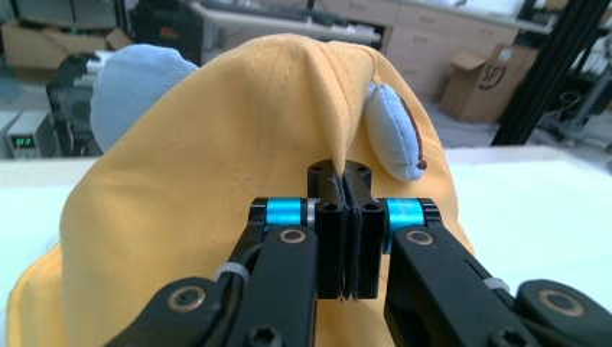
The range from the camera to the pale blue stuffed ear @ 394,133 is 5.2 in.
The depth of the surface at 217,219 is 5.0 in.
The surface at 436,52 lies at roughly 108.0 in from the camera.
